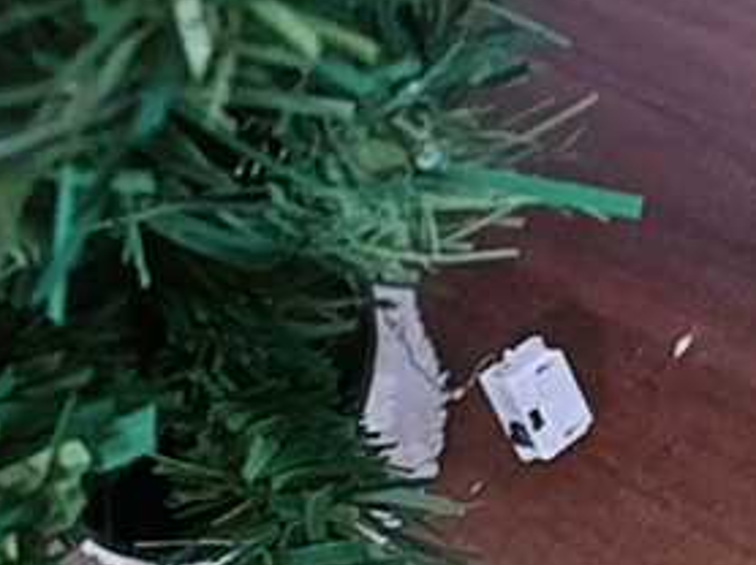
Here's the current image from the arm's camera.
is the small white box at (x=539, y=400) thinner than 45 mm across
Yes.
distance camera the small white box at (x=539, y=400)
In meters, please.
0.234 m.
